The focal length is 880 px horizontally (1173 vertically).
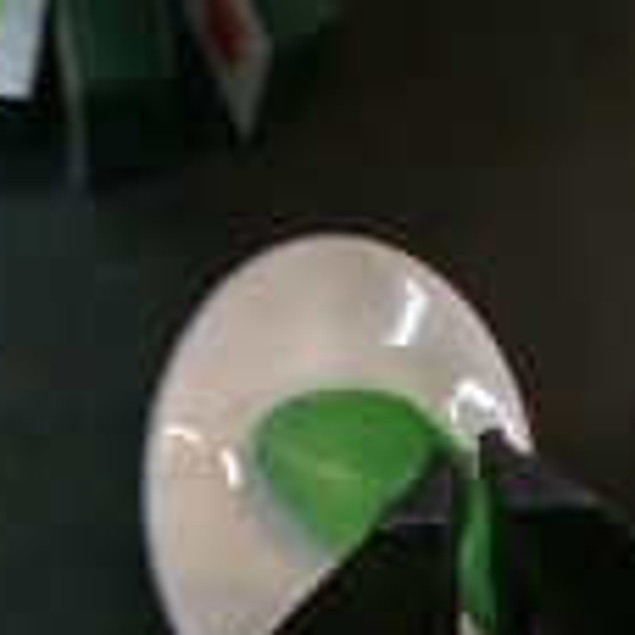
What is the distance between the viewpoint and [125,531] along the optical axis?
0.698 ft

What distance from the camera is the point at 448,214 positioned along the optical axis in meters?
0.252

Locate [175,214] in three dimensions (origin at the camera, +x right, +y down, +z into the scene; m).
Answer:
(-0.036, -0.020, 0.236)

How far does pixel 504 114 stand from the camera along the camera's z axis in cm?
26.5

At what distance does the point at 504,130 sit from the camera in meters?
0.263

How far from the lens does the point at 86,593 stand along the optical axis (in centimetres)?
20.8

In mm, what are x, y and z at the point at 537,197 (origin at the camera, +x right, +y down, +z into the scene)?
(67, -27, 260)

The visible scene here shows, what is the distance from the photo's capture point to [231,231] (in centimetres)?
23.8

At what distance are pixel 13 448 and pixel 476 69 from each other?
0.152 m

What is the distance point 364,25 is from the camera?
0.262 meters

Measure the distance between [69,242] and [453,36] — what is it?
12.1cm

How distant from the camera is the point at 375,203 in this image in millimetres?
248
